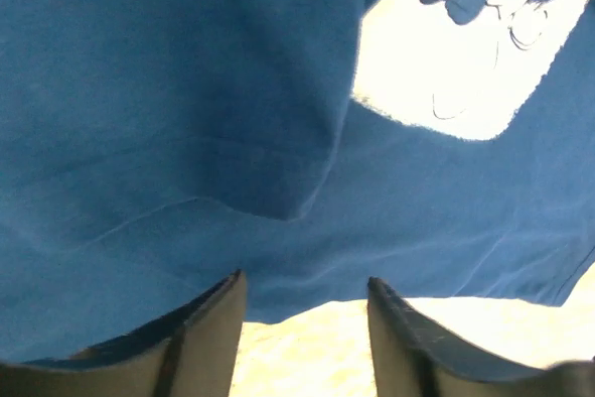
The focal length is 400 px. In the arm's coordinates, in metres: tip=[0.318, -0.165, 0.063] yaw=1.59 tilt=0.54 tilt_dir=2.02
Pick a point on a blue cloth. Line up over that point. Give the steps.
Blue cloth: at (175, 124)
Going straight down, the gripper lands at: (260, 220)
Offset right in the picture ≈ -0.027 m
Offset up in the picture ≈ 0.051 m
Picture right, in the arm's axes = (cos(yaw), sin(yaw)) = (cos(1.59), sin(1.59)) = (-0.019, 1.000)
Picture up, in the arm's axes = (-sin(yaw), cos(yaw)) = (-1.000, -0.019)
Move = offset right * picture right + offset up * picture up = -0.027 * (-0.019, 1.000) + 0.051 * (-1.000, -0.019) = (-0.050, -0.028) m
Target = tip + move = (0.318, -0.165) + (-0.050, -0.028) = (0.268, -0.193) m
Distance to move = sqrt((-0.050)^2 + (-0.028)^2) = 0.057 m
Lined up before the move (within 0.02 m)? 0.057 >= 0.02, so no
